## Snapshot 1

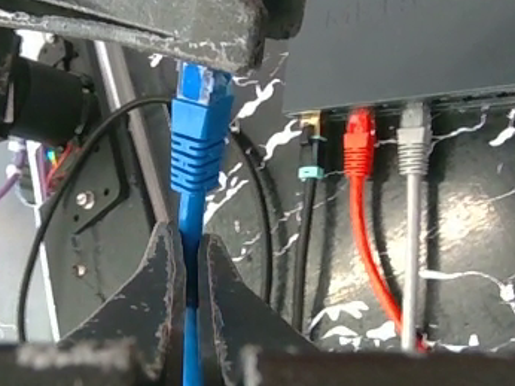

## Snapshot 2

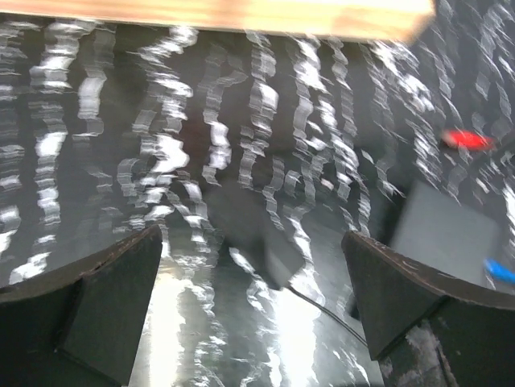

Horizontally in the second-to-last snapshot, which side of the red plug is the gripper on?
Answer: left
